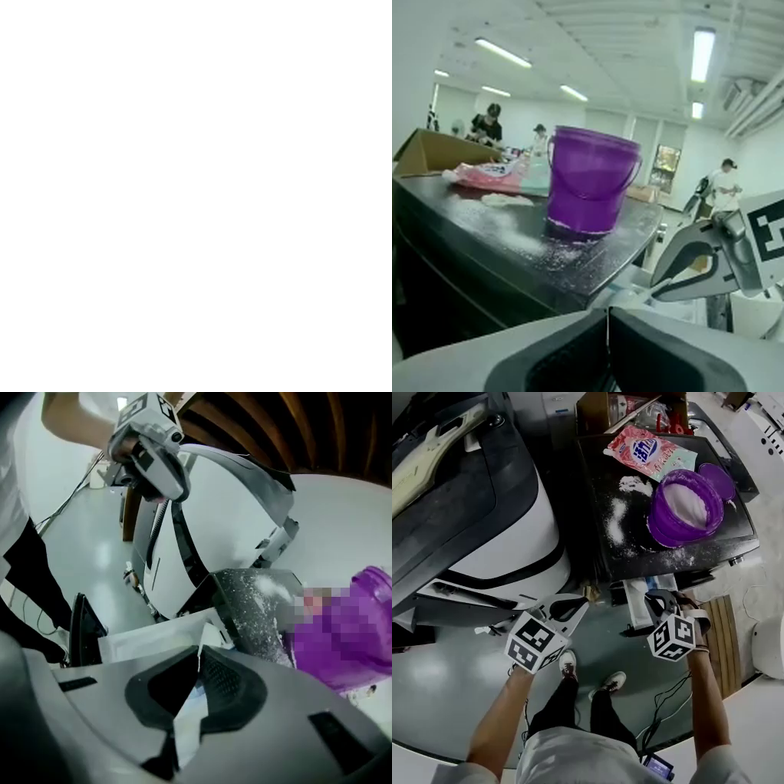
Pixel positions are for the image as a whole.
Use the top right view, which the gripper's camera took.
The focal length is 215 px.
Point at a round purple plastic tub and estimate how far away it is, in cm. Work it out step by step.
Pixel: (590, 182)
Opposite edges: (550, 180), (628, 187)
Size in the image = sqrt((628 - 550)^2 + (187 - 180)^2) = 78 px
Real size ≈ 13.3 cm
Distance from the camera = focal length * real size / size in the image = 215 * 13.3 / 78 = 36.7 cm
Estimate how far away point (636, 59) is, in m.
3.032
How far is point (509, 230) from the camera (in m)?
0.300
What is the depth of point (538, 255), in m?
0.253
